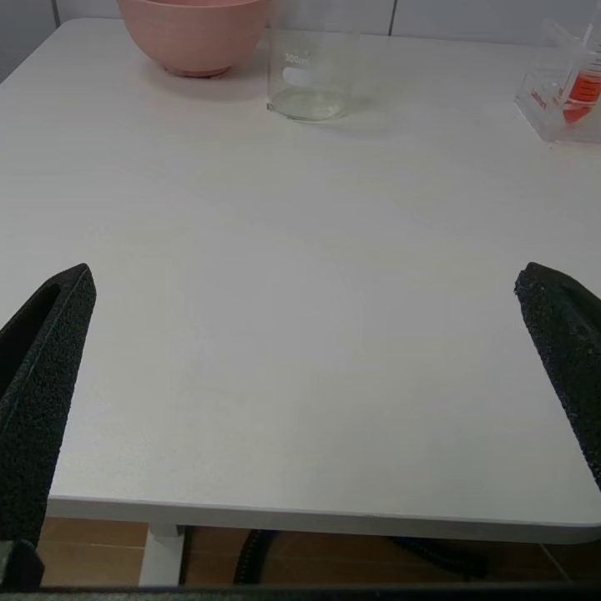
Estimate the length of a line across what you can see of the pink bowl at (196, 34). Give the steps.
Real span ~ 11.8 cm
Edges: (132, 38), (259, 38)
Span in the image = 259 - 132 = 127 px
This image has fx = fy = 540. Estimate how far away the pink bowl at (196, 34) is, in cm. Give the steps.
Distance from the camera = focal length * real span / span in the image = 540 * 11.8 / 127 = 50.2 cm
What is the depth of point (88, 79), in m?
0.510
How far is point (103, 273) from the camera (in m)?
0.318
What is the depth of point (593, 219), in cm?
37.5
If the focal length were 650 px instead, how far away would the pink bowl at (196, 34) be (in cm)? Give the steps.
Distance from the camera = focal length * real span / span in the image = 650 * 11.8 / 127 = 60.4 cm
